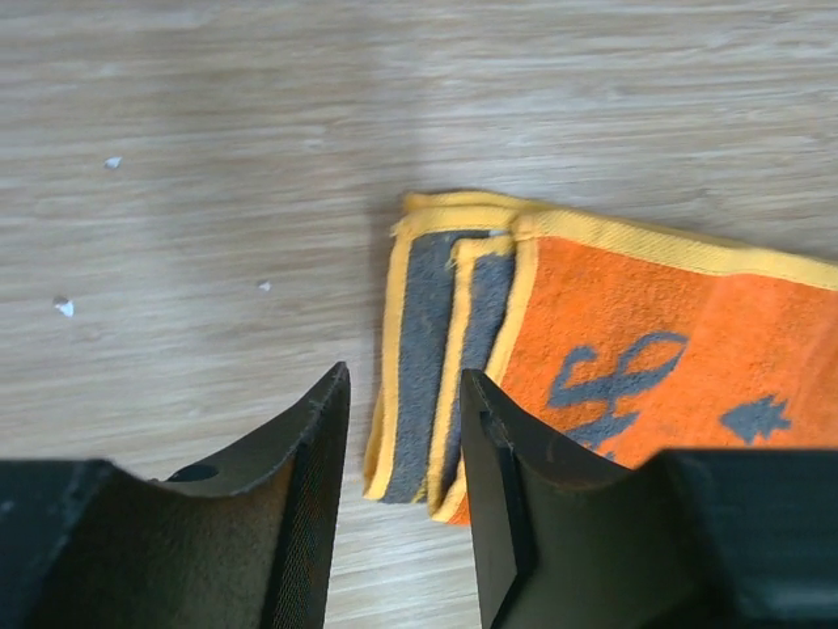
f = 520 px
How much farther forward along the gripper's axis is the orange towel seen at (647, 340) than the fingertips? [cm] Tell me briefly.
4.7 centimetres in the pointing direction.

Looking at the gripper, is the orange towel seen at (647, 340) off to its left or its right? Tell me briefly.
Confirmed: right.

